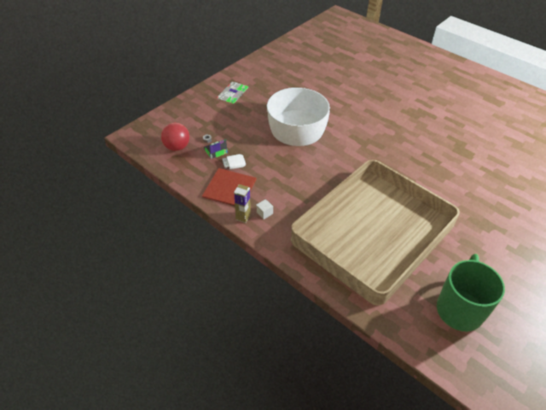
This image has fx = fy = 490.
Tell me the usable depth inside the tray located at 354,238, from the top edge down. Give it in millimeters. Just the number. 39
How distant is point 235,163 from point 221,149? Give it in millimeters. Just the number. 55
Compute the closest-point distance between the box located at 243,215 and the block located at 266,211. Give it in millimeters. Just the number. 15
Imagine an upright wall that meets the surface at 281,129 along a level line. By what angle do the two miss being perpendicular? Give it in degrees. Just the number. 85
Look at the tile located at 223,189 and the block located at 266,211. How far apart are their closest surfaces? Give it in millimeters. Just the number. 35
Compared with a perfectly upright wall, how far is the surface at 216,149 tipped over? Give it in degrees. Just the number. 0
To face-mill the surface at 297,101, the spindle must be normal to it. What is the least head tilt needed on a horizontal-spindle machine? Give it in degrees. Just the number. 8
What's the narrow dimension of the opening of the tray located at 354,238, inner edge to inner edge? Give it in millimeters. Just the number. 225
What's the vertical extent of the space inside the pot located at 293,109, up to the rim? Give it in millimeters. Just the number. 63
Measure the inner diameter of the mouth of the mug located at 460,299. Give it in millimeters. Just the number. 87
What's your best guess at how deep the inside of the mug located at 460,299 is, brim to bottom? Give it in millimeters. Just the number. 90
